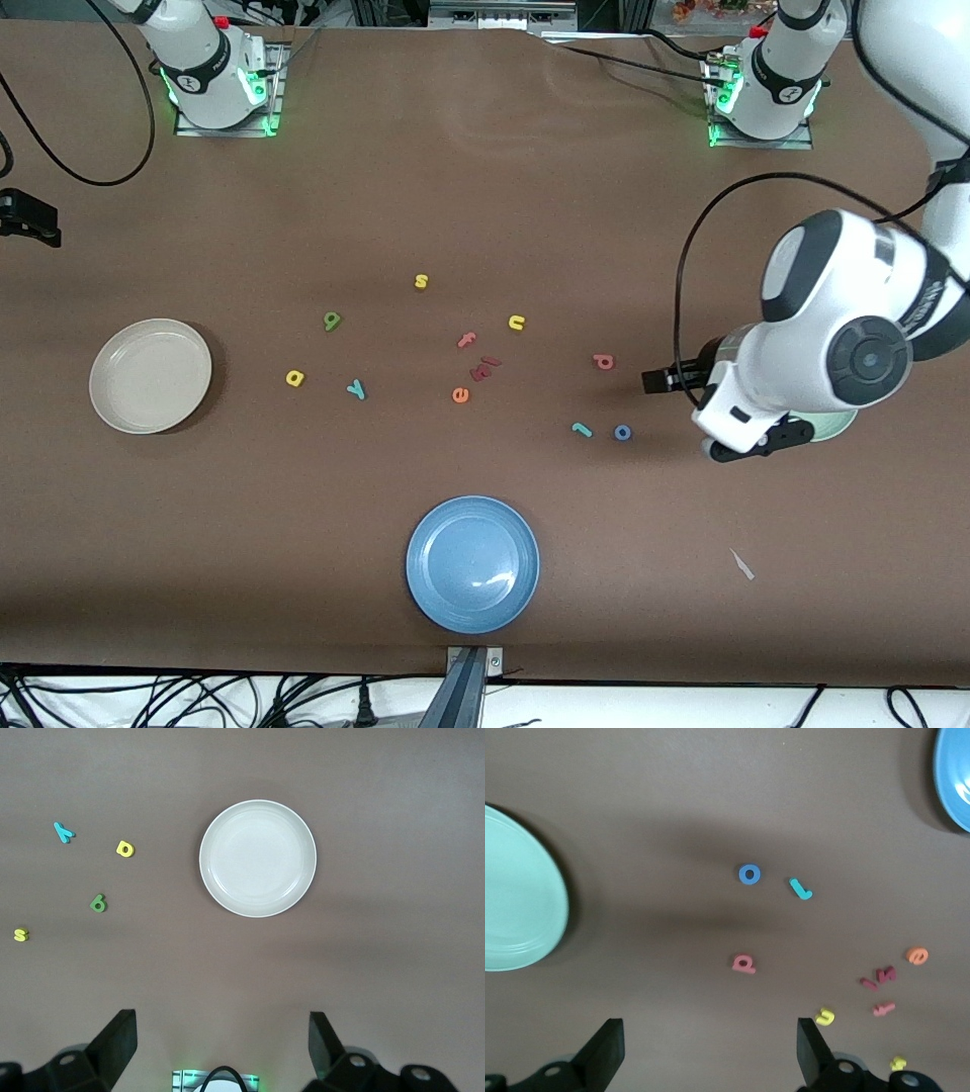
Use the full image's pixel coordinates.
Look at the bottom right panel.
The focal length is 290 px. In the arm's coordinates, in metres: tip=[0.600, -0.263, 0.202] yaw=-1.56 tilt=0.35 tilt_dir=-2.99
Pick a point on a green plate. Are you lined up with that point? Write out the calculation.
Green plate: pixel (516, 891)
Going straight down, the gripper lands at: (711, 891)
Gap right in the image ≈ -0.223 m
Gap up in the image ≈ 0.012 m
Image right, in the arm's axes = (cos(yaw), sin(yaw)) = (cos(-1.56), sin(-1.56)) = (0.011, -1.000)
Image up, in the arm's axes = (-sin(yaw), cos(yaw)) = (1.000, 0.011)
Move = gap right * image right + gap up * image up = -0.223 * (0.011, -1.000) + 0.012 * (1.000, 0.011) = (0.010, 0.223) m
Goal = tip + move = (0.600, -0.263) + (0.010, 0.223) = (0.610, -0.040) m
Length of the move = sqrt(0.010^2 + 0.223^2) = 0.223 m
Lined up (within 0.02 m)? 0.223 >= 0.02, so no
